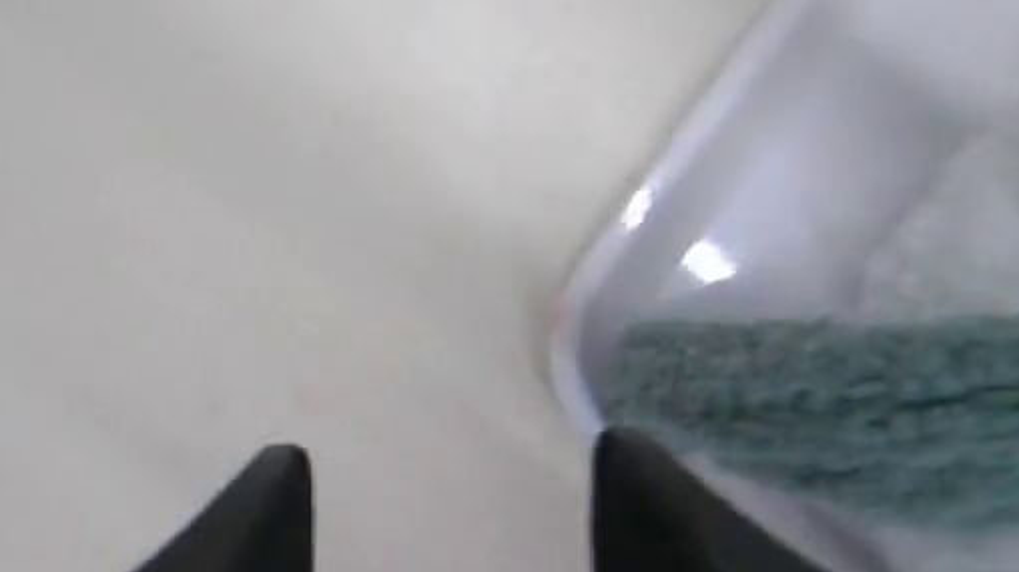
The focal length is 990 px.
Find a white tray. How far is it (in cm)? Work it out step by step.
Location: (911, 27)
Edges: (728, 67), (910, 202)
Span in pixels = √((910 − 728)² + (202 − 67)²) = 227 px
Real span ≈ 5.1 cm
Depth = focal length × real span ÷ span in pixels = 990 × 5.1 ÷ 227 = 22.2 cm
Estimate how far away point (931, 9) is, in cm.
22.5
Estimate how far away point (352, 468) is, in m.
0.253
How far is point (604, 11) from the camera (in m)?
0.238
